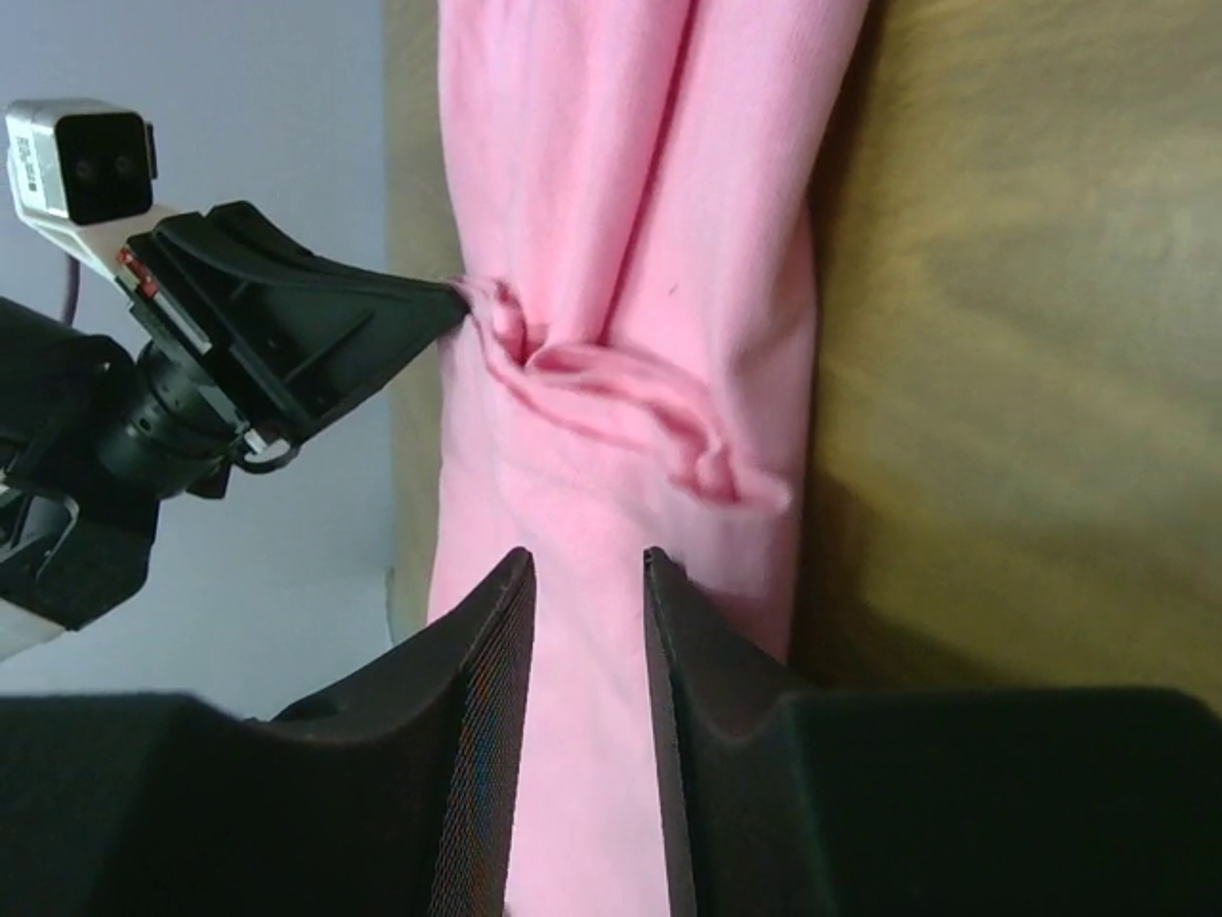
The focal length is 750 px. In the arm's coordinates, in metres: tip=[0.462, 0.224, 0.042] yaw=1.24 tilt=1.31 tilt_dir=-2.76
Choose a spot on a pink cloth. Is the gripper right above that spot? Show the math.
Pink cloth: pixel (634, 138)
Going straight down, the gripper lands at: (706, 551)
Gap right in the image ≈ 0.002 m
Gap up in the image ≈ 0.083 m
Image right, in the arm's axes = (cos(yaw), sin(yaw)) = (cos(1.24), sin(1.24)) = (0.325, 0.946)
Image up, in the arm's axes = (-sin(yaw), cos(yaw)) = (-0.946, 0.325)
Move = gap right * image right + gap up * image up = 0.002 * (0.325, 0.946) + 0.083 * (-0.946, 0.325) = (-0.078, 0.029) m
Target = tip + move = (0.462, 0.224) + (-0.078, 0.029) = (0.384, 0.253) m
Length of the move = sqrt((-0.078)^2 + 0.029^2) = 0.083 m
Lined up (within 0.02 m)? 0.083 >= 0.02, so no
